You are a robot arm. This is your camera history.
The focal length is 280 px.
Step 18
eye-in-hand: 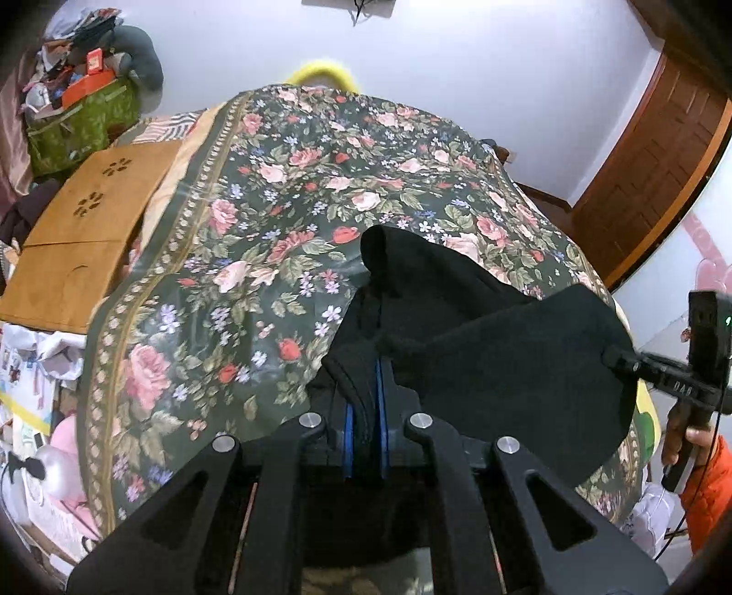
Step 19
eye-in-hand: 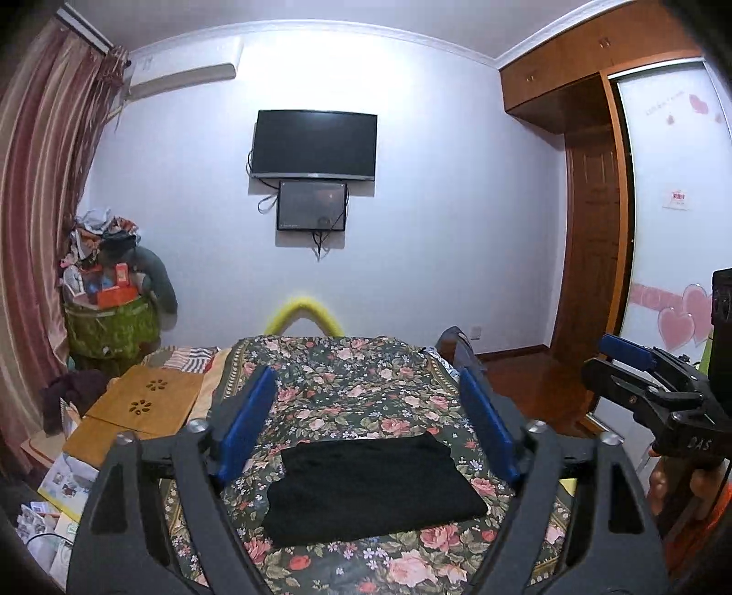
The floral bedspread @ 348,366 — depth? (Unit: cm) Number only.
94.6
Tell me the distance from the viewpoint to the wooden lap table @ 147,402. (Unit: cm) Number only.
59.3
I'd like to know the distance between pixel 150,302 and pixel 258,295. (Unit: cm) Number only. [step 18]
12.3
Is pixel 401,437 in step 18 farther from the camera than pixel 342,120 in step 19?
no
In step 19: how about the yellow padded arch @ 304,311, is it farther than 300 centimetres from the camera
no
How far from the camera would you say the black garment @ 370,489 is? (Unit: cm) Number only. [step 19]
35.0
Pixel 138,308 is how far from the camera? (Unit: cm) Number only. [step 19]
123.1
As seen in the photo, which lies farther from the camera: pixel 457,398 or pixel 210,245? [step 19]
pixel 210,245
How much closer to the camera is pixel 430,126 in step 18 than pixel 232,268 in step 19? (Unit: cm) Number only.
95.0
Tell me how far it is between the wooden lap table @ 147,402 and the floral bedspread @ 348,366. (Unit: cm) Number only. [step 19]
68.6
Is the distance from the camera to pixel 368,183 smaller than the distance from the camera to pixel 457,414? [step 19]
no
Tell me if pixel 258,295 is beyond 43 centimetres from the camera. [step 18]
no
